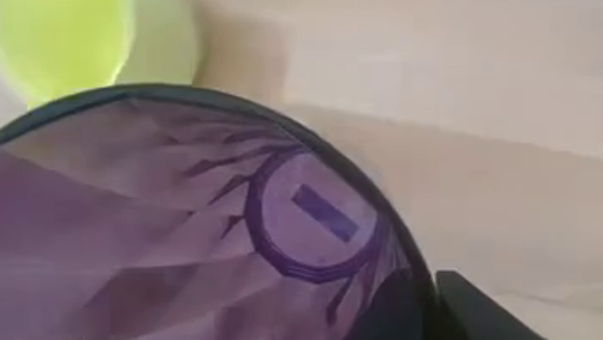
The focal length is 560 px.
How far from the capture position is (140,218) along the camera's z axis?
0.442 feet

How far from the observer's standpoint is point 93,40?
332 millimetres

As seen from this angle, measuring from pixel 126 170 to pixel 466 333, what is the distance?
0.086 m

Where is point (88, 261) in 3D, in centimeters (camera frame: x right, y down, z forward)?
(-4.7, 2.1, 13.2)

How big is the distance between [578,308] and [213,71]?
0.279m

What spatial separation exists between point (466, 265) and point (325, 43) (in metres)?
0.166

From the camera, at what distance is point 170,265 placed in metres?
0.135

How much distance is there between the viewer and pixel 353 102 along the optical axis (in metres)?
0.355

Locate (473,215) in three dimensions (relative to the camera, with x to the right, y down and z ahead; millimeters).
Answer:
(107, 28, 336)

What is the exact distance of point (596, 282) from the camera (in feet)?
1.030

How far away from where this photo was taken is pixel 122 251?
13.4 cm

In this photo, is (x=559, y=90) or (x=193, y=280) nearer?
(x=193, y=280)

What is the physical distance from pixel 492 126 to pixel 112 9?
0.226 metres

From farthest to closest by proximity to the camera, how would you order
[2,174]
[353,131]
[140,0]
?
[353,131] > [140,0] > [2,174]

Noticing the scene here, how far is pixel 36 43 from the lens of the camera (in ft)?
1.056

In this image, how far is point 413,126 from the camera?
1.128 ft

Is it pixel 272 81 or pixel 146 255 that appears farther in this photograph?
pixel 272 81

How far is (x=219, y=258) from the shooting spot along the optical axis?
136 mm

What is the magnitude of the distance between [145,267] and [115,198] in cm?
1.7

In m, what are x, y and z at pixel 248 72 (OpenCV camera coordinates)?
(-0.033, -0.063, 0.376)

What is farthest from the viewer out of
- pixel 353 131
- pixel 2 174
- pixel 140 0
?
pixel 353 131

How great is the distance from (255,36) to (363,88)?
0.079 metres

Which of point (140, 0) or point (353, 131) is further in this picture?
point (353, 131)
